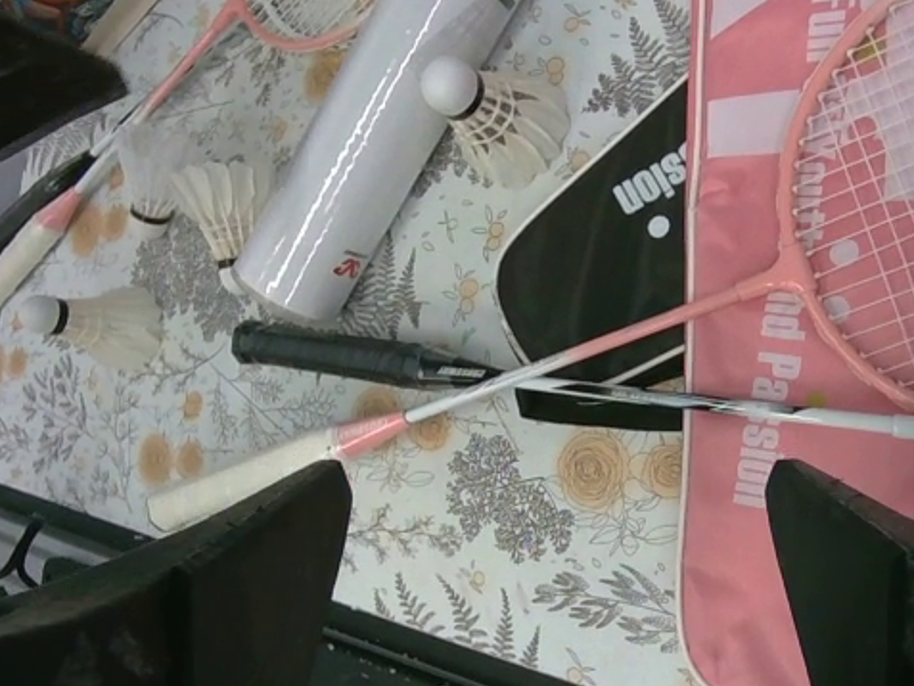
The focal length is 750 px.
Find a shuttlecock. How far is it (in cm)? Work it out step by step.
Location: (508, 119)
Endpoints: (477, 169), (503, 75)
Size in the image = √((503 − 477)² + (169 − 75)²) = 98 px
Physical size ≈ 5.1 cm
Distance = focal length × physical size / size in the image = 750 × 5.1 / 98 = 39.0 cm
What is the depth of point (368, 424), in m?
0.402
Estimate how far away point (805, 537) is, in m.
0.129
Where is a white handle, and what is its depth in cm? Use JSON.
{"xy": [31, 244], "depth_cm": 62.6}
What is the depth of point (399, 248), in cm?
45.7
